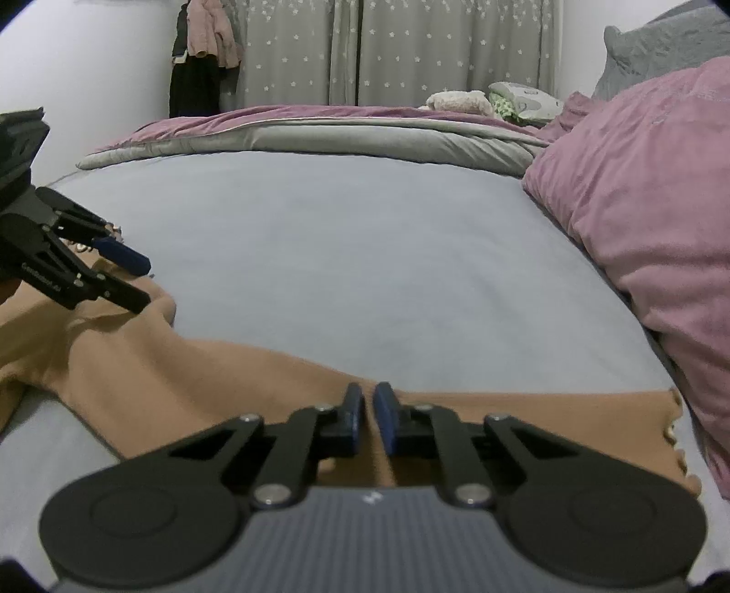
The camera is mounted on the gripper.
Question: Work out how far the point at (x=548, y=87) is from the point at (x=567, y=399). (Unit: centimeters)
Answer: 235.5

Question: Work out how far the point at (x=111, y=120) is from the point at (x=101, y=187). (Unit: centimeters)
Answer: 174.5

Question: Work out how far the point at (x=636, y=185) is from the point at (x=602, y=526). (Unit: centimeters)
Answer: 30.1

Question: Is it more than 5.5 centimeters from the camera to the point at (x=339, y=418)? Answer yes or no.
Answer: Yes.

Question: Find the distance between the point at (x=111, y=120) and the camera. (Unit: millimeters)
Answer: 1488

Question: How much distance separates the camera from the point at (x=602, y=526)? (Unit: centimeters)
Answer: 3.8

